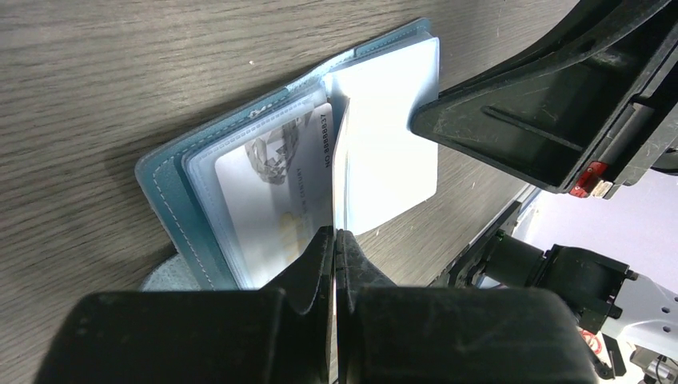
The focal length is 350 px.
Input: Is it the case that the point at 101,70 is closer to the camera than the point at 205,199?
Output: Yes.
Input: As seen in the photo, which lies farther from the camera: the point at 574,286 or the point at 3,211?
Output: The point at 574,286 is farther.
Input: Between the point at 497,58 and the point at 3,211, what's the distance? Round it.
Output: Roughly 0.30 m.
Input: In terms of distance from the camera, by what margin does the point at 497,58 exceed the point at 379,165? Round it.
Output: Looks like 0.09 m.
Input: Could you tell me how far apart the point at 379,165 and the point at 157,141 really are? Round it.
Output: Somewhere around 0.11 m.
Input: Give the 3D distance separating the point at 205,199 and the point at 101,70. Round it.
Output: Roughly 0.05 m in a straight line.
